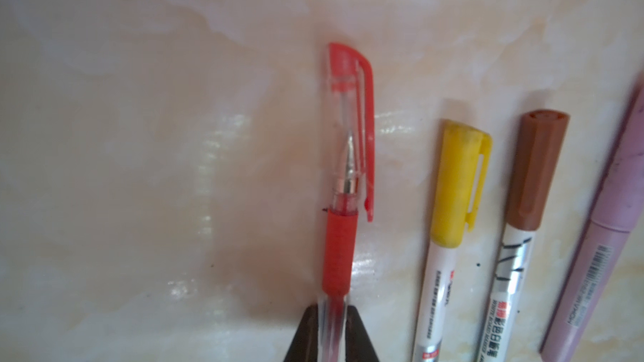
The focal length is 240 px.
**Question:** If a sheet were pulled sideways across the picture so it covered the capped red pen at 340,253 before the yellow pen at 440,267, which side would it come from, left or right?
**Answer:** left

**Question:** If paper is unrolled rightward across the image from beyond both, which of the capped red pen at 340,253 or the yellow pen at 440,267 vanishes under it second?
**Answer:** the yellow pen

